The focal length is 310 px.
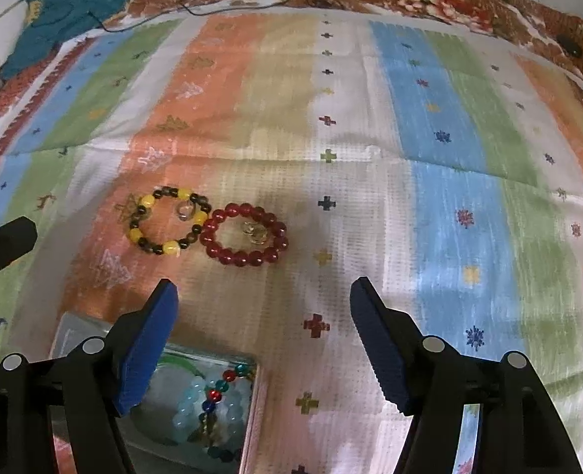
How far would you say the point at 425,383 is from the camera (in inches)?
2.71

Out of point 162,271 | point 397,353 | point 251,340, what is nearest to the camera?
point 397,353

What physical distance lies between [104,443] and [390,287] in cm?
23.0

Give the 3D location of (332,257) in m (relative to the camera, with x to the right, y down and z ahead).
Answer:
(0.034, 0.018, 0.253)

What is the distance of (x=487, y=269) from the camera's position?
245 mm

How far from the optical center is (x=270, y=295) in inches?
9.54

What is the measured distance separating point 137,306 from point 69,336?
0.074 meters

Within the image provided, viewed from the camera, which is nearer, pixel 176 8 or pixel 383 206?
pixel 383 206

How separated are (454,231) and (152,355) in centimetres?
26.8

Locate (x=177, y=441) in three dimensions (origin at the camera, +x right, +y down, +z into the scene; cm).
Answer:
(-7.9, 15.4, 17.9)

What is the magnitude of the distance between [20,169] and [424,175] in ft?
1.745

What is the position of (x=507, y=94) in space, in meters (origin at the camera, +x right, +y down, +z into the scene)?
(0.367, -0.223, 0.377)

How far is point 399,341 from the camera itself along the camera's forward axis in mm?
82

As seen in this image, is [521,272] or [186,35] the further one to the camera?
[186,35]

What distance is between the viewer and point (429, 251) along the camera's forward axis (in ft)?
0.832

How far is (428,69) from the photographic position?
1.294 feet

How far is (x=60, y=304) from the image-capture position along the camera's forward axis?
22.0 cm

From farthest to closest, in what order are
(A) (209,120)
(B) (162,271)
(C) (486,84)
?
(C) (486,84) > (A) (209,120) > (B) (162,271)

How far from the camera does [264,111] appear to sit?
34.1 cm

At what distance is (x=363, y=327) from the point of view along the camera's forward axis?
0.106m

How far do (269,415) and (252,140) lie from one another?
26.5cm

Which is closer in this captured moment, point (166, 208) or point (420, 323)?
point (420, 323)

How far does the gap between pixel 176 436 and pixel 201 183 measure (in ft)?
0.765
